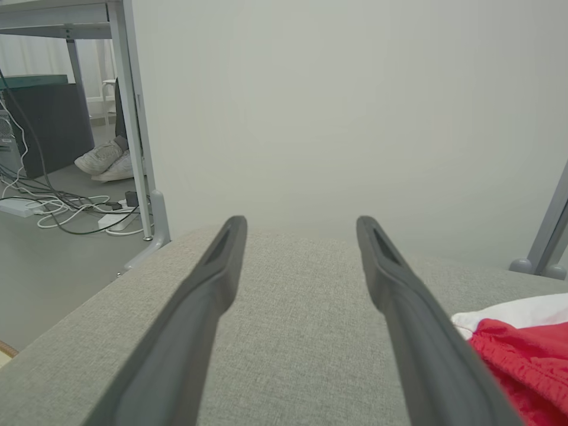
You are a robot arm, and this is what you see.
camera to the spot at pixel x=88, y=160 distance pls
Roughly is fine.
Around 1.59 m

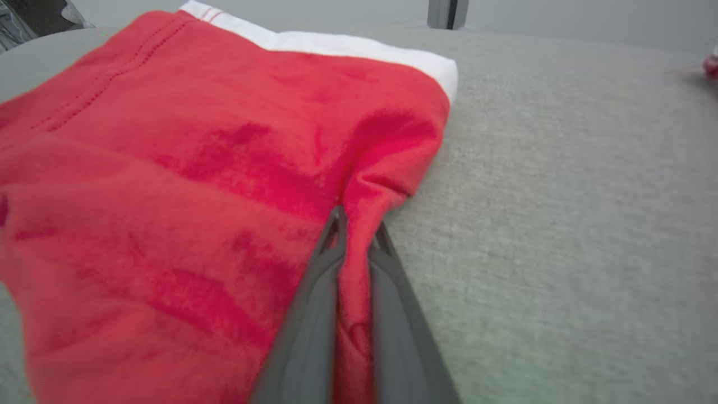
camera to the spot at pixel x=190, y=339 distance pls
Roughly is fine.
Around 0.08 m

